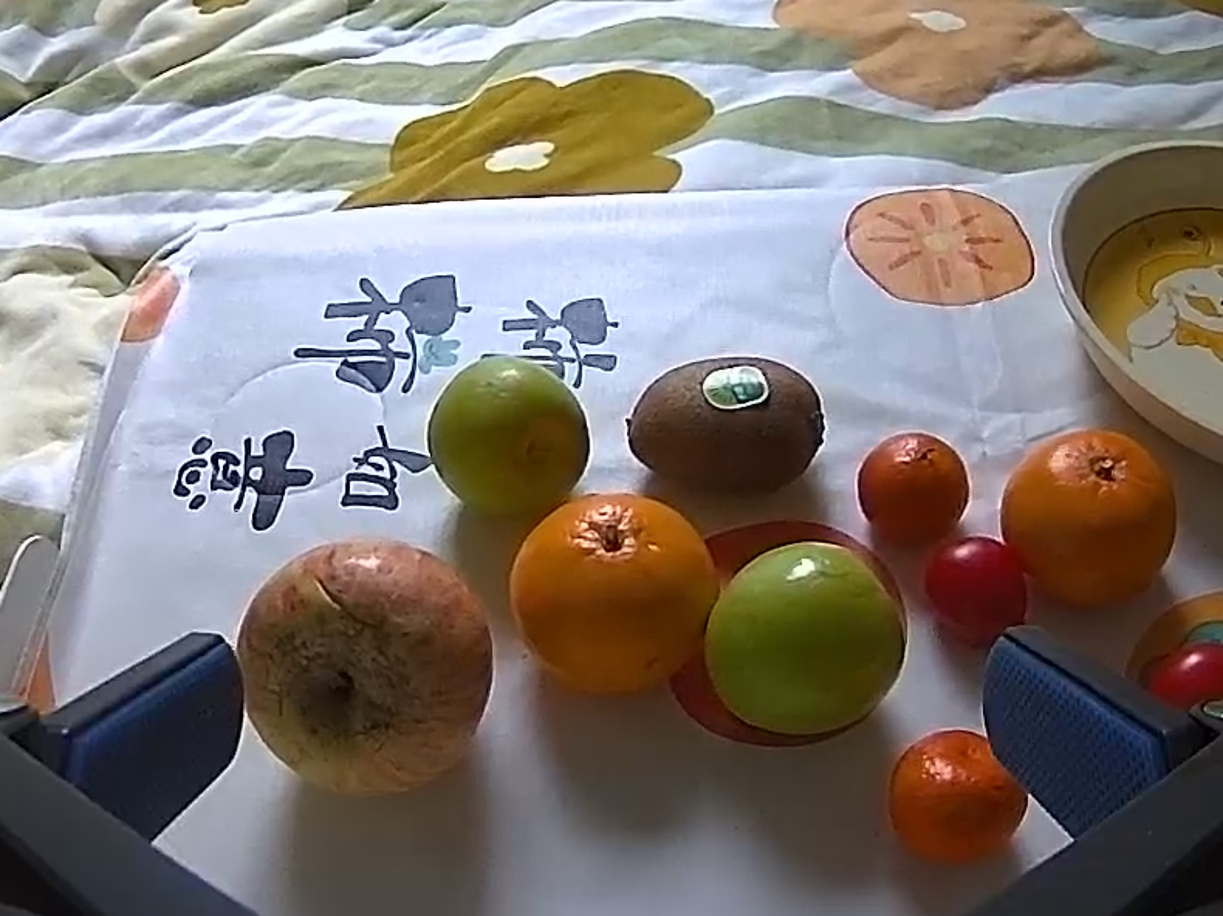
After a 90-degree counterclockwise rotation of the image, is the stickered kiwi located at x=726, y=426 positioned below or above the reddish apple located at x=366, y=666?
Above.
If the arm picks up the reddish apple located at x=366, y=666 and sets it down on the stickered kiwi located at x=726, y=426, is its sideways motion in the image rightward?
Yes.
Which way does the small mandarin located at x=954, y=794 travel if it's shoved outward, away from the photo's middle, right or left?
Right.
Suppose you tipped the photo onto its side so its top edge faced right. Which of the green apple located at x=804, y=639 or the small mandarin located at x=954, y=794 would sit nearer the left edge?
The small mandarin.
If the image is revealed gradually from the bottom up, which of the green apple located at x=804, y=639 or the stickered kiwi located at x=726, y=426 appears first?
The green apple.
